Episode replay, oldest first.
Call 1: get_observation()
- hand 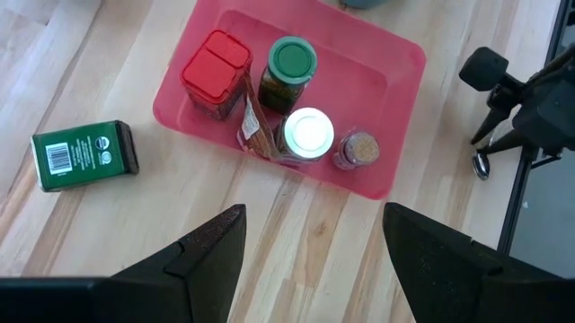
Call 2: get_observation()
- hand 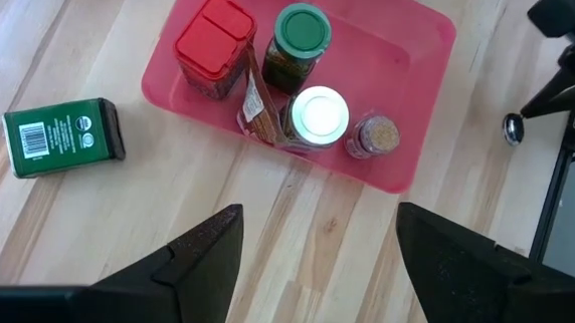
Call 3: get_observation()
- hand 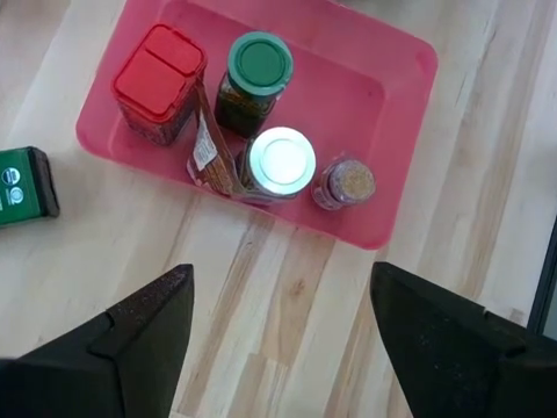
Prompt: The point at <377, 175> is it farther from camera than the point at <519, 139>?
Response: No

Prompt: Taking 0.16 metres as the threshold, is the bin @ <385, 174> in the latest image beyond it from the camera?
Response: Yes

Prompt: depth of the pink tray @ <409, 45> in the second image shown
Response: Approximately 0.368 metres

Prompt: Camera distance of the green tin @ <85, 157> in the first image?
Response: Approximately 0.288 metres

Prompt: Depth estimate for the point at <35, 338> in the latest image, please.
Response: Approximately 0.297 metres

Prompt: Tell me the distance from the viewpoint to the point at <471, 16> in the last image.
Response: Approximately 0.424 metres

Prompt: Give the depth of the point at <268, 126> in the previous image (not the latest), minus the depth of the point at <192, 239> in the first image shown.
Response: 0.174 metres

